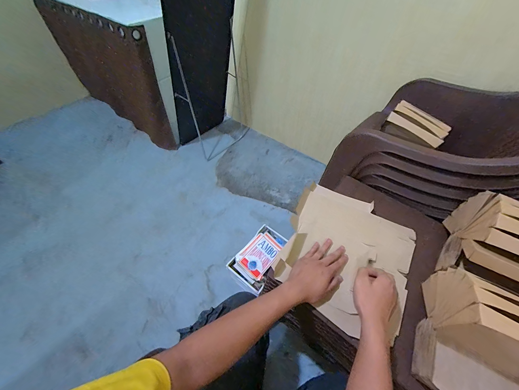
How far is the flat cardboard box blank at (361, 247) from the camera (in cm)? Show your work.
Edges: (276, 255), (403, 309)
Physical size ≈ 35.4 cm
Size in pixels = √((403 − 276)² + (309 − 255)²) = 138 px
Focal length ≈ 230 px
Depth = focal length × physical size ÷ size in pixels = 230 × 35.4 ÷ 138 = 59.0 cm
